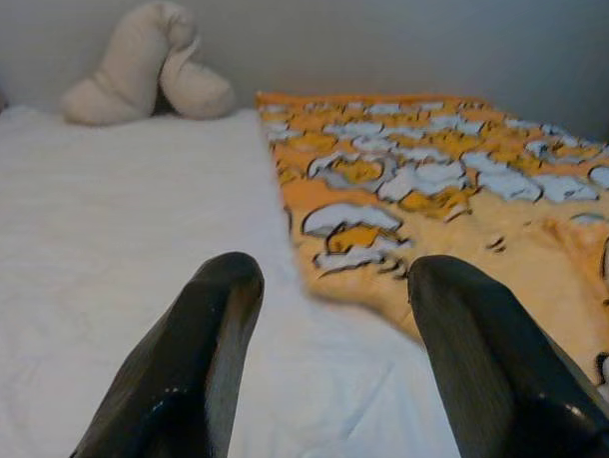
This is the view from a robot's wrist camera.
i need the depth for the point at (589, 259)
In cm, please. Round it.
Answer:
Around 43 cm
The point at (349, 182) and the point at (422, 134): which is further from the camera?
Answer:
The point at (422, 134)
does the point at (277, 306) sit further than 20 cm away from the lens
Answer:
Yes
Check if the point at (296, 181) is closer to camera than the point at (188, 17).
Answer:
Yes
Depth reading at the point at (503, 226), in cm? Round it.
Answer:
Around 56 cm
